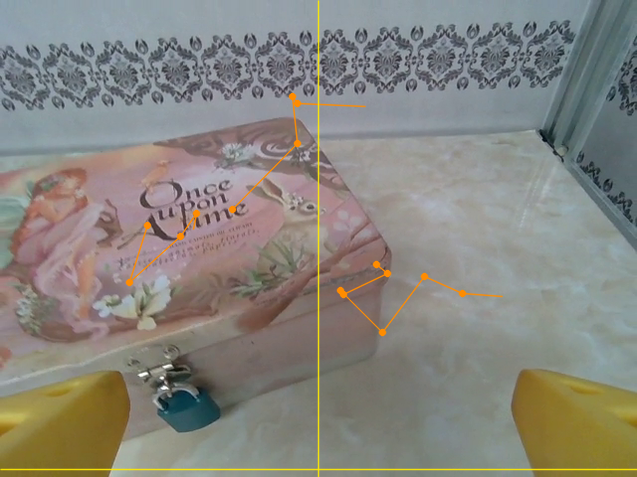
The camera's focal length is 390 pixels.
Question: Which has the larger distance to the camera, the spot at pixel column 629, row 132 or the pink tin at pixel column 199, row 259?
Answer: spot at pixel column 629, row 132

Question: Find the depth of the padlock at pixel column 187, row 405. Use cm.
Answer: 19.6

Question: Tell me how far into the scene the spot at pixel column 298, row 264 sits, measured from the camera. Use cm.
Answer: 19.5

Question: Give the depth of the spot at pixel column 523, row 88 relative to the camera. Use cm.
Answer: 45.8

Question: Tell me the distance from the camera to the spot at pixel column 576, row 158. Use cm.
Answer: 47.3

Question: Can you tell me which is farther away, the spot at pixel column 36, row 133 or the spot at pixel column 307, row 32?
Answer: spot at pixel column 36, row 133

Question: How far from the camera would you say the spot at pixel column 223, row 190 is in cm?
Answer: 24.4

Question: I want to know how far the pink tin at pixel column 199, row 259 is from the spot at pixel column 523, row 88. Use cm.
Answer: 44.0

